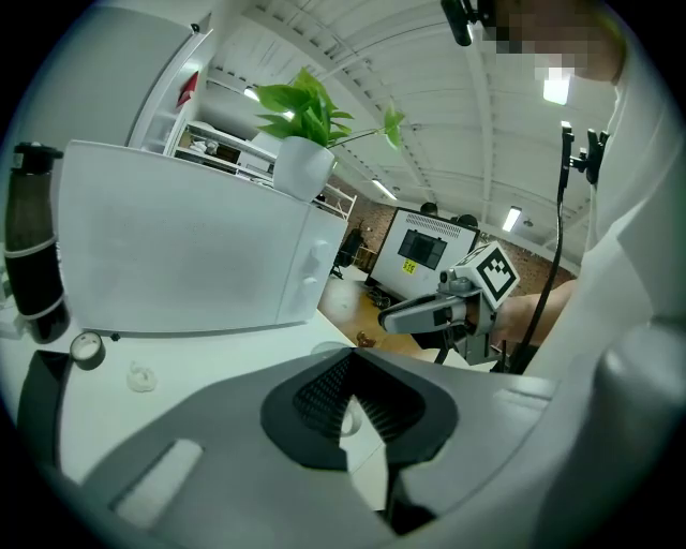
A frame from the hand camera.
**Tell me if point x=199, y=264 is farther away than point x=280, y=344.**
No

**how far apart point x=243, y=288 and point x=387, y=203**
4949 millimetres

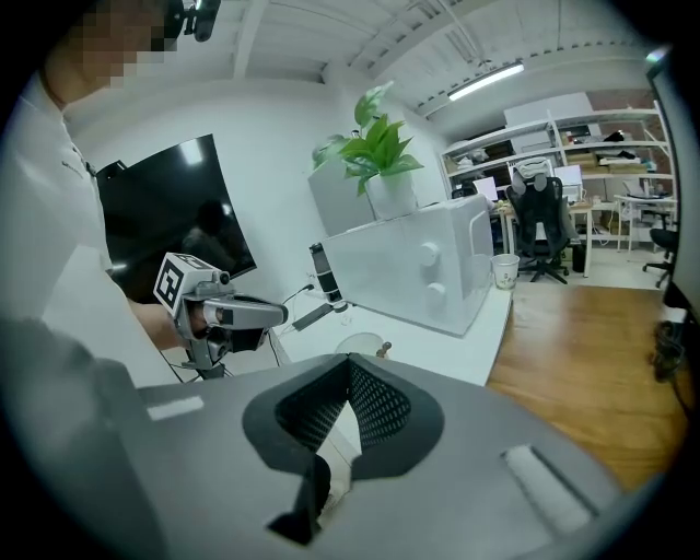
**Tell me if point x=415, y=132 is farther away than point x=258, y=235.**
Yes

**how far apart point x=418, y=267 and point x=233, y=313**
308 millimetres

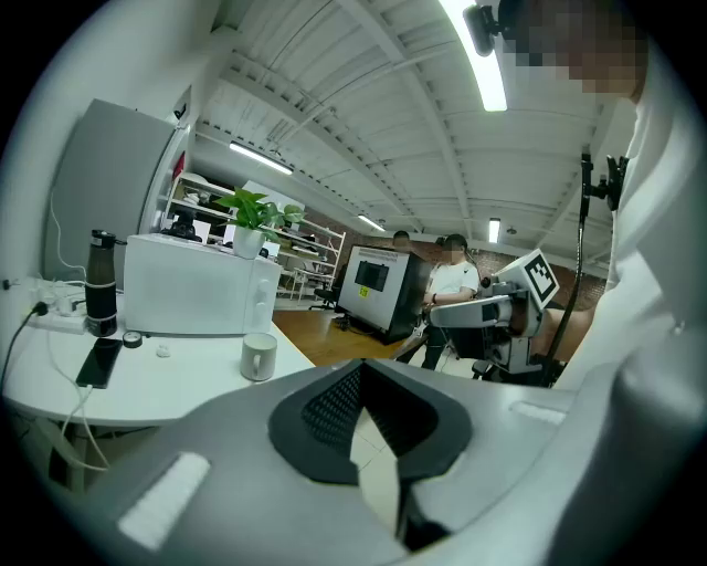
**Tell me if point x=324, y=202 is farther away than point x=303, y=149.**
Yes

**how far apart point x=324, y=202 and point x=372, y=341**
4339 millimetres

